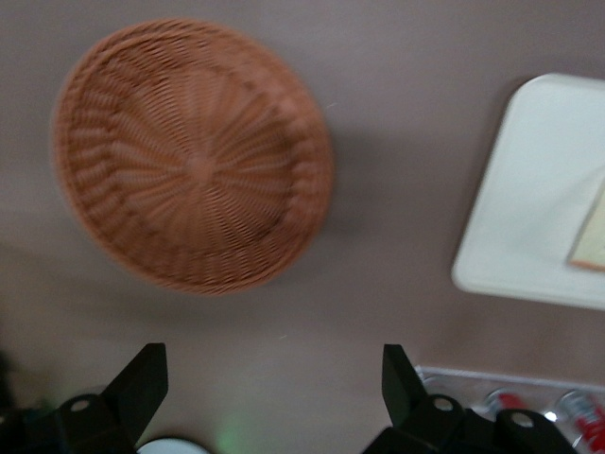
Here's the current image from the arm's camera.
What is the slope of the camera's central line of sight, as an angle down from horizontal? 67 deg.
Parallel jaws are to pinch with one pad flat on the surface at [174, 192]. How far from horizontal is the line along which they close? 87 deg.
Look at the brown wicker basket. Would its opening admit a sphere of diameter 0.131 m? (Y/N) Y.
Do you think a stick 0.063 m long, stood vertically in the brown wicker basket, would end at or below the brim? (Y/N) N.
